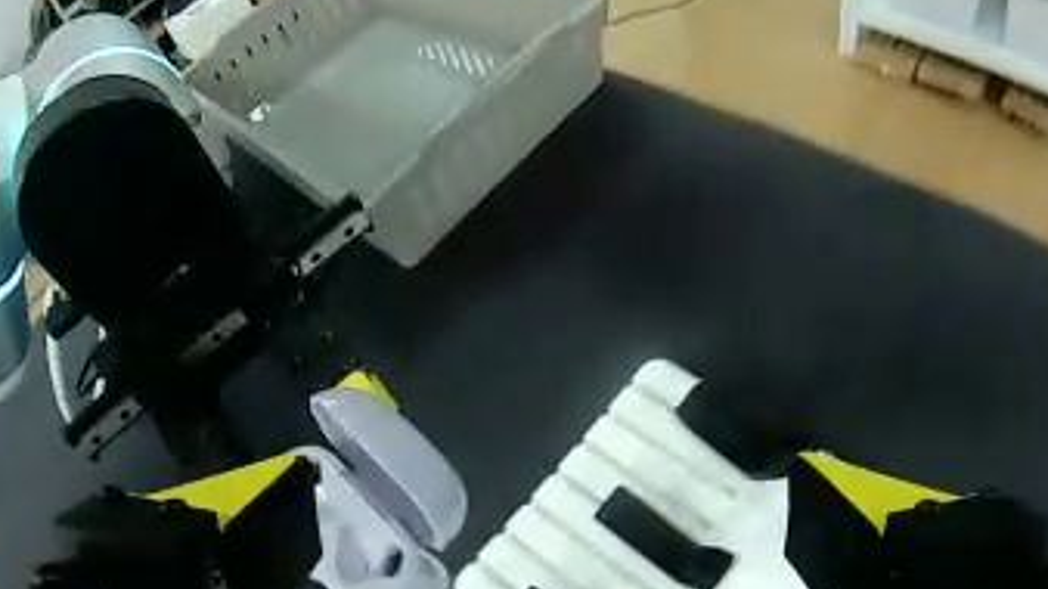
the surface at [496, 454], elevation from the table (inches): 0.0
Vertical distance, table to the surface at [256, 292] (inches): 6.7
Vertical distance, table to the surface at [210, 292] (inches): 6.8
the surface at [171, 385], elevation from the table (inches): 6.4
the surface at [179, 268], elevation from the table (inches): 7.0
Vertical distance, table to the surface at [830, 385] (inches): 0.0
